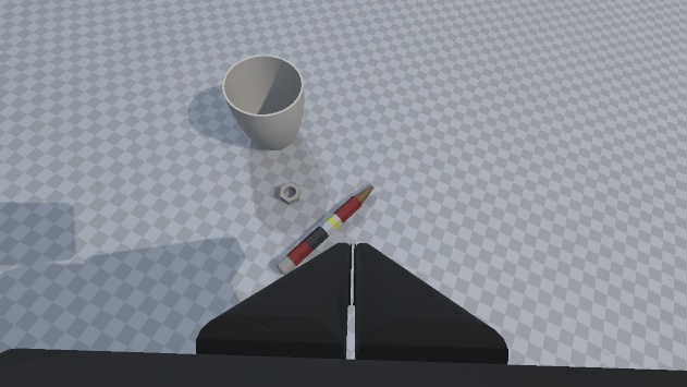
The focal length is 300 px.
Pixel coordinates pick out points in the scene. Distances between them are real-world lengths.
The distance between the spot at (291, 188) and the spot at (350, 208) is 1.8in.
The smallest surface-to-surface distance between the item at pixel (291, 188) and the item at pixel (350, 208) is 0.9in.
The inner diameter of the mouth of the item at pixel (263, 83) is 1.9in.
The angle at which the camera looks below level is 66°.
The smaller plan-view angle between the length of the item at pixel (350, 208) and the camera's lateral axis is 45°.
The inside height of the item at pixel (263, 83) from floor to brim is 1.9in.
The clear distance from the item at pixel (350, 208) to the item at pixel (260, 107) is 2.4in.
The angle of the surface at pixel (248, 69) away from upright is 1°.
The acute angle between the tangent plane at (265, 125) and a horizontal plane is 88°.
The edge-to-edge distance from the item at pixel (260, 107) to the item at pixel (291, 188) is 1.1in.
